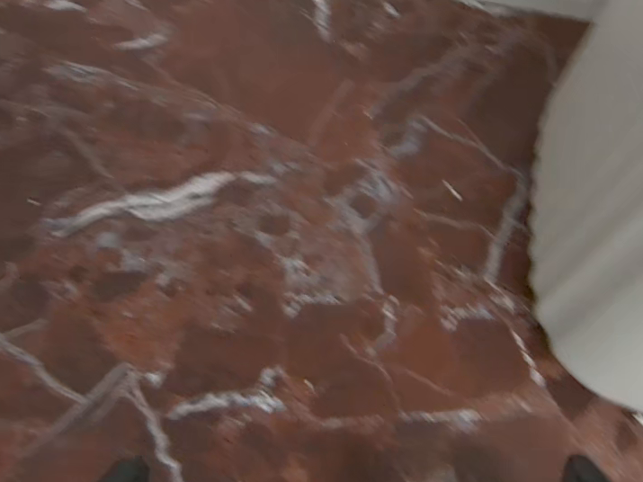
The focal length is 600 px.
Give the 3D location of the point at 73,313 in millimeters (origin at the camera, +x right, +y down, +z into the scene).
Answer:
(-128, 32, 329)

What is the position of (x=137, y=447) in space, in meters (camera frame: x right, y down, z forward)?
(-0.088, 0.089, 0.312)

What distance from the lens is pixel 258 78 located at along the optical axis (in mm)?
394

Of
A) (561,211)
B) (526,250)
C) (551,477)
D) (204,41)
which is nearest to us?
(561,211)

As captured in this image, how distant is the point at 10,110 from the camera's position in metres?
0.366

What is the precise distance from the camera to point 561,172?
316mm

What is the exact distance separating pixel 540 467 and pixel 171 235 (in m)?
0.230

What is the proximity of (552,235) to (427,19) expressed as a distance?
0.192m

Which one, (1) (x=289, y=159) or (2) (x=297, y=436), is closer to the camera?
(2) (x=297, y=436)

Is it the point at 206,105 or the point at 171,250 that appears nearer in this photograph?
the point at 171,250

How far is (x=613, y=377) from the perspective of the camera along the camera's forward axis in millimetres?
302

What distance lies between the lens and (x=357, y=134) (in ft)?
1.272

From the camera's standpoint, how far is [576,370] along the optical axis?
323 mm

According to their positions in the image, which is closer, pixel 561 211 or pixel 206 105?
pixel 561 211

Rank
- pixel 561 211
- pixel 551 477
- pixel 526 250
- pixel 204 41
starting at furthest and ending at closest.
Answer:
1. pixel 204 41
2. pixel 526 250
3. pixel 551 477
4. pixel 561 211

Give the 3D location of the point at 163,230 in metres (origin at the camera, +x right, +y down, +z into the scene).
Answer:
(-0.089, -0.008, 0.350)

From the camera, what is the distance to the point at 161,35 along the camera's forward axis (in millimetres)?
398

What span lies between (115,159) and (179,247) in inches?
2.59

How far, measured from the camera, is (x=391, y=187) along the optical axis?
37.7 cm

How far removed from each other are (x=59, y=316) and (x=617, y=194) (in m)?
0.276

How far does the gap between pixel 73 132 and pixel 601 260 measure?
298mm

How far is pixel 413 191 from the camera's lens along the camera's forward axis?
0.377 m

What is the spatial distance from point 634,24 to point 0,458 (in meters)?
0.346
